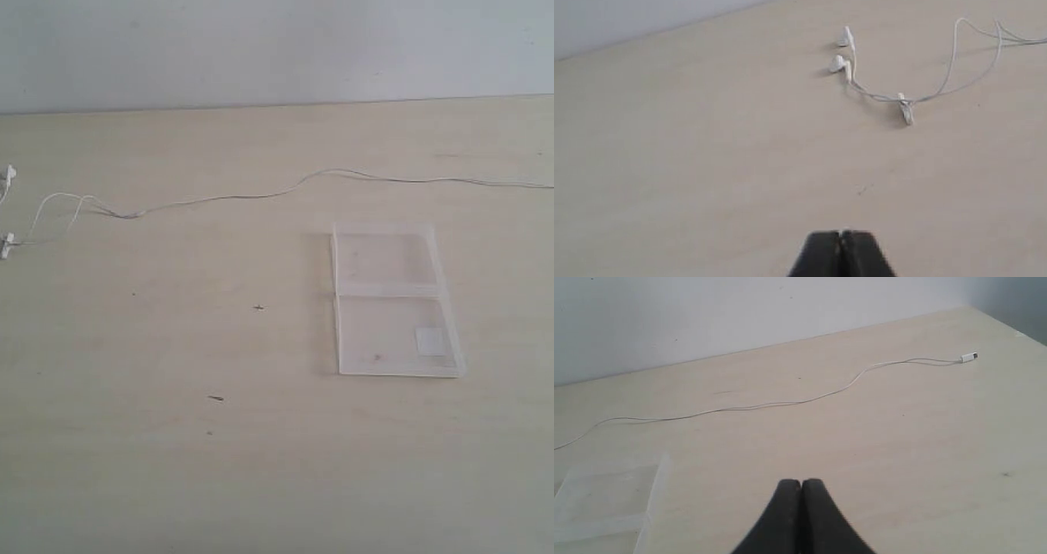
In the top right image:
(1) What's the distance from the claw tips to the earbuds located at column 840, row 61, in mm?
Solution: 397 mm.
